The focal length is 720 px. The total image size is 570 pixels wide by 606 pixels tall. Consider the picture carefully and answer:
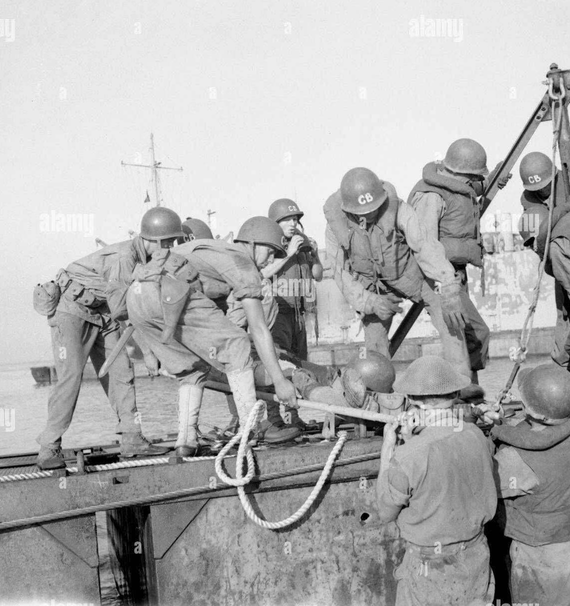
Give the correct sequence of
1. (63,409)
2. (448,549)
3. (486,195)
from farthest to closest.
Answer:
(486,195) → (63,409) → (448,549)

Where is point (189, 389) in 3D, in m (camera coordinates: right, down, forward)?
(-0.75, 0.68, 5.63)

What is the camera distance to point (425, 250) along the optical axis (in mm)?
6098

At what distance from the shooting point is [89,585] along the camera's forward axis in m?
4.82

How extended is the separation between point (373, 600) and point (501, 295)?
30447 mm

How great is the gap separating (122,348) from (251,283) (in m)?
1.35

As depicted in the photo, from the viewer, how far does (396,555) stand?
506 cm

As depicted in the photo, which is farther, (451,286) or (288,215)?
(288,215)

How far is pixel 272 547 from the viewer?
4.92 metres

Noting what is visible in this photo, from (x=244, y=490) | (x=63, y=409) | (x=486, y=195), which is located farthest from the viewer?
(x=486, y=195)

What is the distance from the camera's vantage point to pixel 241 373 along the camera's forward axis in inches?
211

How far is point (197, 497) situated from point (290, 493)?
64 cm

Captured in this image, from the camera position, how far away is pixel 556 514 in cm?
438

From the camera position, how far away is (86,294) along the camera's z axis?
626 centimetres

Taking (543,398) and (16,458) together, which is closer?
(543,398)

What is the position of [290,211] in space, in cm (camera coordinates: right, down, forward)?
(6, -98, 774)

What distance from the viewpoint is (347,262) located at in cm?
657

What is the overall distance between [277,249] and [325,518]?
7.54 ft

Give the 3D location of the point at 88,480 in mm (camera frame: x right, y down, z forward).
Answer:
(-1319, 1193, 4812)

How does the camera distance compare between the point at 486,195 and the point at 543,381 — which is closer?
the point at 543,381

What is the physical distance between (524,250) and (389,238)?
2796 cm

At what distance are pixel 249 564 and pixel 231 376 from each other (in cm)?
134

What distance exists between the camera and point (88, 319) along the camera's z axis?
249 inches
